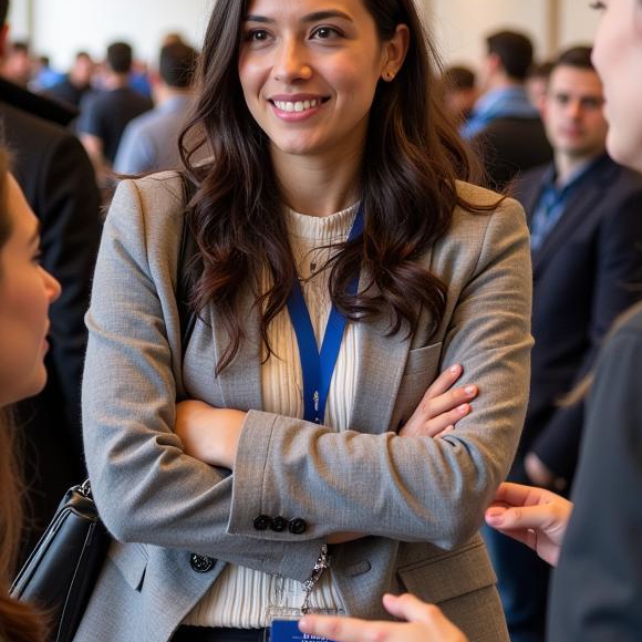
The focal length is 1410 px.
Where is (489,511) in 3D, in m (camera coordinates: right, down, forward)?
(0.20, 0.23, 1.66)

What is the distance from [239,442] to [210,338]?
172 mm

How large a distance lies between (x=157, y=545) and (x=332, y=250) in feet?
1.47

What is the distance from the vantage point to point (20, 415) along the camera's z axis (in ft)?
9.74

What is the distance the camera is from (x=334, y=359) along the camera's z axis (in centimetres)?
179

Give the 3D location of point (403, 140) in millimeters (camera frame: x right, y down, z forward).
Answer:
(113, -247, 1915)

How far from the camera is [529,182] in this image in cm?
409

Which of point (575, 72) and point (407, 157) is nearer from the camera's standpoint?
point (407, 157)

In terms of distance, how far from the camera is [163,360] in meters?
1.78

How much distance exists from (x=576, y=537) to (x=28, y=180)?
218 cm

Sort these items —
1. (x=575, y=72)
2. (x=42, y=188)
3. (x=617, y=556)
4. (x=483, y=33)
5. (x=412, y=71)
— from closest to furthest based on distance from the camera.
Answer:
(x=617, y=556), (x=412, y=71), (x=42, y=188), (x=575, y=72), (x=483, y=33)

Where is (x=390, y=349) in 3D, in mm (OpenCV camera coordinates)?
(88, 36, 1787)

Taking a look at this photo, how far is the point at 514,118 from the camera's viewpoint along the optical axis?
5.48 m

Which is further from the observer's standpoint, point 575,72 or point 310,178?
point 575,72

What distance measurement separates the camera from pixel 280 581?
1.73m

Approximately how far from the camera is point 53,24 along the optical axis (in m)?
21.7

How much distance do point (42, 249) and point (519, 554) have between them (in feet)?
4.87

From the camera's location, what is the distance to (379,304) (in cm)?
178

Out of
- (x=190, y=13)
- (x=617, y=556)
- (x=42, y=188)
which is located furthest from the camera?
(x=190, y=13)

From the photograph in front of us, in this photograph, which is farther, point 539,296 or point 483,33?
point 483,33

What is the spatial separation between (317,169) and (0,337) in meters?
0.72

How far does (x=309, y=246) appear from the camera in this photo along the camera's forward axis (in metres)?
1.87

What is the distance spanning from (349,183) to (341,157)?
4 cm
